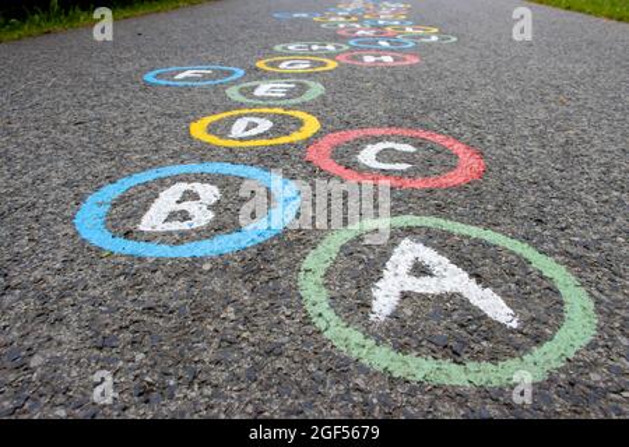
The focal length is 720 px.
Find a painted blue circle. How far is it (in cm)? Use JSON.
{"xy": [200, 247], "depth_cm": 95.0}
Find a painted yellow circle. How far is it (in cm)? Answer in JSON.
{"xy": [292, 137], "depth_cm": 131.4}
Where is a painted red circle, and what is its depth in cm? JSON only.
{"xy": [443, 180], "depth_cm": 112.8}
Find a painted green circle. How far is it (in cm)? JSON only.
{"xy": [431, 366], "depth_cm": 77.7}
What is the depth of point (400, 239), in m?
0.971
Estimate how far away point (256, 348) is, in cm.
79.9
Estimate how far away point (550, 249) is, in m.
0.951
